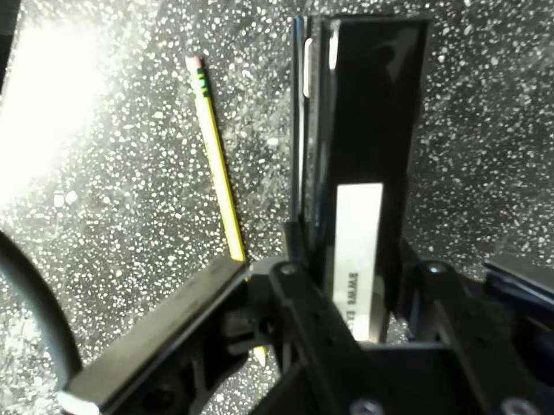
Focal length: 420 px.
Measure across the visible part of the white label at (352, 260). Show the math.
Real size ≈ 1.3 cm
Edges: (334, 259), (374, 262)
Size in the image = √((374 − 334)² + (262 − 259)²) = 40 px
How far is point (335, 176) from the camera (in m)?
0.119
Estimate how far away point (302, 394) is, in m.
0.081
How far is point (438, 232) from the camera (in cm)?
24.2
